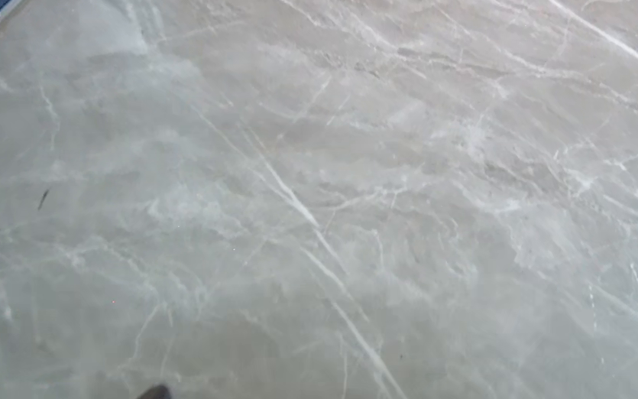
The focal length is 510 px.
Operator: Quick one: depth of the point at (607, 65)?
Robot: roughly 25.4 cm
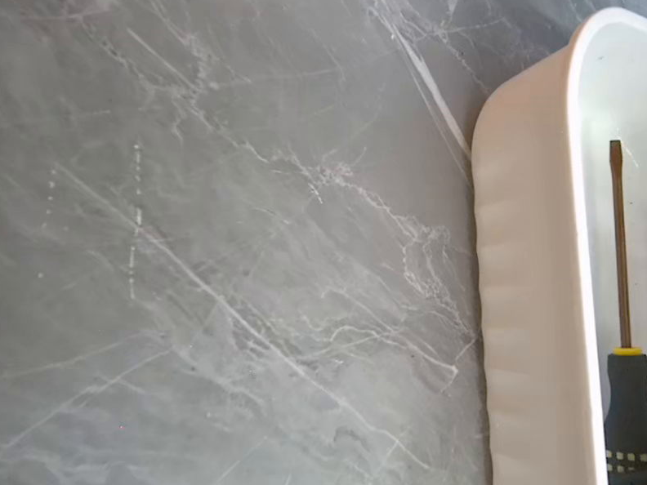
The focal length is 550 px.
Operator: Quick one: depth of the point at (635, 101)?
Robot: roughly 25.9 cm
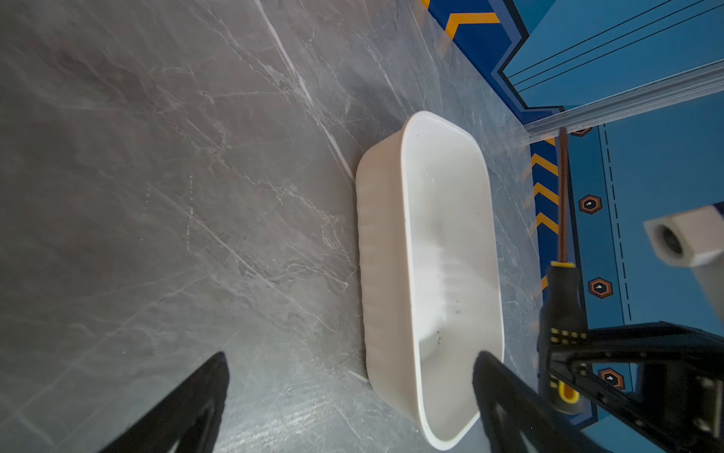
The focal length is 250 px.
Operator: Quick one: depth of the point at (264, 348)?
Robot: roughly 16.6 cm
